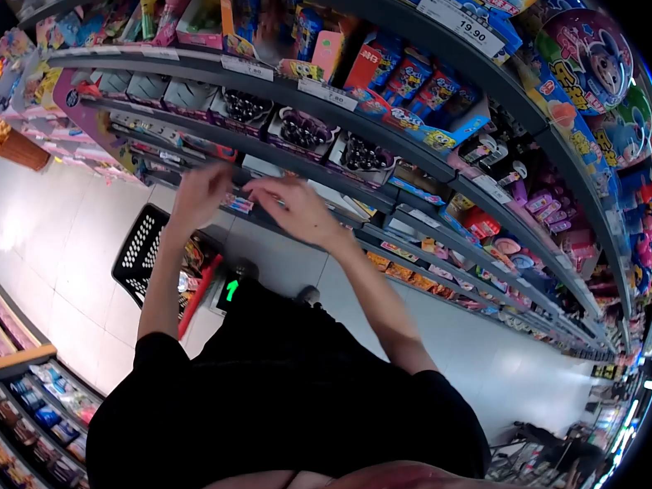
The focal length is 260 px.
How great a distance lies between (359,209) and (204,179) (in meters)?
0.656

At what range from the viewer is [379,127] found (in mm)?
420

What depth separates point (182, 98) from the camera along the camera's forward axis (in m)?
0.549

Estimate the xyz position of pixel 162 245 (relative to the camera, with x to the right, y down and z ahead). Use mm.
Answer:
(-238, 2, 318)

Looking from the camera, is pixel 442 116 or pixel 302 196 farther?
pixel 442 116

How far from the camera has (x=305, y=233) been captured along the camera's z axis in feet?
1.166

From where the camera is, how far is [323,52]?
288 mm

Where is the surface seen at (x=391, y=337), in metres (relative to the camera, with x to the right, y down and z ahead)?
(0.109, 0.148, 0.383)

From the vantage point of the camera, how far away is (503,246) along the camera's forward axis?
2.303ft

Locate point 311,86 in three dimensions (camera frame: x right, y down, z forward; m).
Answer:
(-0.017, -0.258, 0.359)

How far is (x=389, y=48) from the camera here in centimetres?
28.0

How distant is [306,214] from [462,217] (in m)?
0.618

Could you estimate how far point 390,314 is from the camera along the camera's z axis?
374 millimetres

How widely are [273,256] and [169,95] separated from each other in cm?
106.6

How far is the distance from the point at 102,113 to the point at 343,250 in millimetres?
1130

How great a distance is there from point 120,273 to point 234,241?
67.7 cm

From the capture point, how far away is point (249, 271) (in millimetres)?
1404

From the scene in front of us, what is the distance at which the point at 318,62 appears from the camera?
309mm

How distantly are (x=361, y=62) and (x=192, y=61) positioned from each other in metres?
0.317
